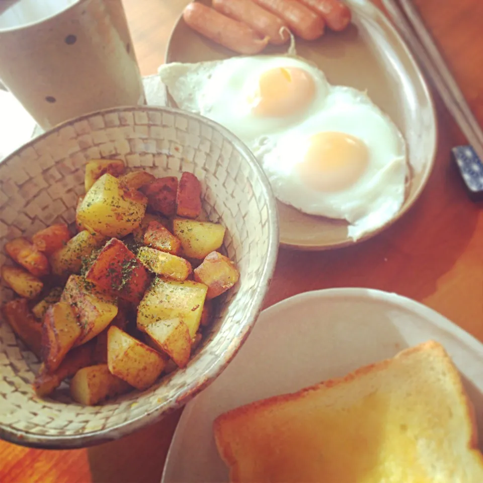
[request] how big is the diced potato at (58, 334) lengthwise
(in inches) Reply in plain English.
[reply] From one end to the other, the diced potato at (58, 334) is roughly 1 in.
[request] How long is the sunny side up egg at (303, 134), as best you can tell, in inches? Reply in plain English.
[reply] From one end to the other, the sunny side up egg at (303, 134) is roughly 6 in.
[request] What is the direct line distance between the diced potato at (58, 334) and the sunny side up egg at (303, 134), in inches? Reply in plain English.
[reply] The 3D distance between the diced potato at (58, 334) and the sunny side up egg at (303, 134) comes to 8 in.
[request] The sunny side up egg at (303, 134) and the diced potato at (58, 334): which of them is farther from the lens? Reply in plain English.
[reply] Comparing the sunny side up egg at (303, 134) with the diced potato at (58, 334), the object at greater depth is the sunny side up egg.
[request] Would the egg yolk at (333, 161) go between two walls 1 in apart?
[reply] No.
